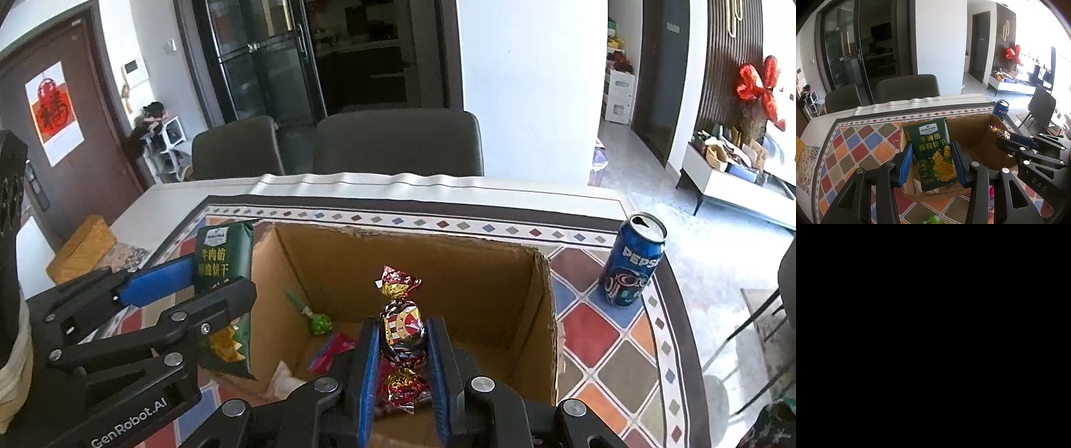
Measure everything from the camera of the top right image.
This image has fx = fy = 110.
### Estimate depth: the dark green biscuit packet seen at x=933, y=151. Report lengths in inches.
approximately 4.4 inches

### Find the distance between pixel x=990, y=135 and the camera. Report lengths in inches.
approximately 10.1 inches

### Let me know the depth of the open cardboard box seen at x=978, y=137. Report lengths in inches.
approximately 11.2 inches

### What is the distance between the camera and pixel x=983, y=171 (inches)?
approximately 2.6 inches

